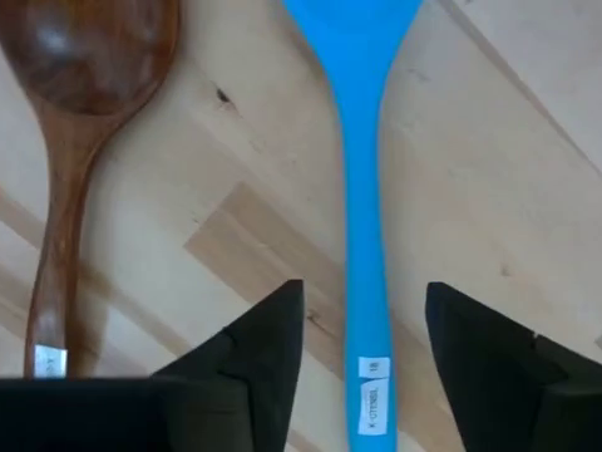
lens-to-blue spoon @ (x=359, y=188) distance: 141 mm
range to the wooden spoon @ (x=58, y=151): 150 mm
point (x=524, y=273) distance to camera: 157 mm
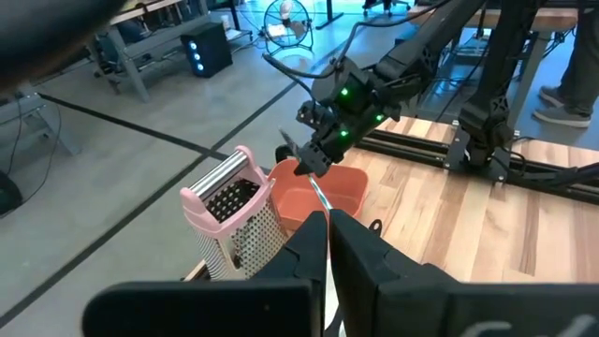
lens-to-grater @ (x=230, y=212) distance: 432 mm
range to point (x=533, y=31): 1452 mm
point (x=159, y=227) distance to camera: 1846 mm
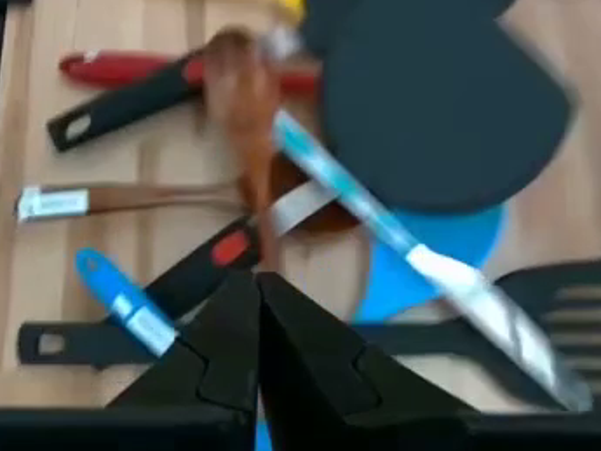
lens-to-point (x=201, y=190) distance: 335 mm
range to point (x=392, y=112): 320 mm
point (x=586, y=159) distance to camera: 365 mm
